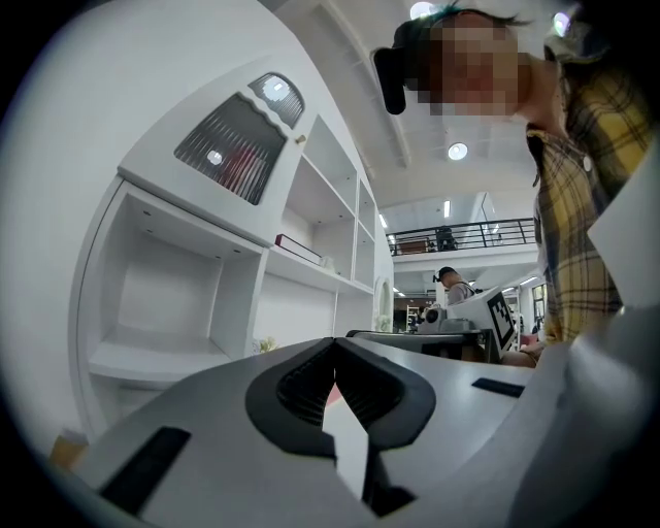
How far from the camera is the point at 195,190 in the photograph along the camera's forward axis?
0.176 meters

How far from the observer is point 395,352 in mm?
78

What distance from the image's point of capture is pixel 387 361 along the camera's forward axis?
7.0 cm

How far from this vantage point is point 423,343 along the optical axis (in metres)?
0.106

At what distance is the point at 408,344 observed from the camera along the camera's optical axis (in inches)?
4.40

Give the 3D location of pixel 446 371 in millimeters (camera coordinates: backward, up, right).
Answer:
(-53, -50, 52)

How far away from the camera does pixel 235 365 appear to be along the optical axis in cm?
6.3

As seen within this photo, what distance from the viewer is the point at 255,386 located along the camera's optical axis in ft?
0.166

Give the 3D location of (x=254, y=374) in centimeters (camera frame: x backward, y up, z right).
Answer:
(-5.8, -5.1, -3.5)

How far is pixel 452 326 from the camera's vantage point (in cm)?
13.2

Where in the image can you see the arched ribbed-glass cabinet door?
(238, 143)

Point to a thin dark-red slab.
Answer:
(297, 248)
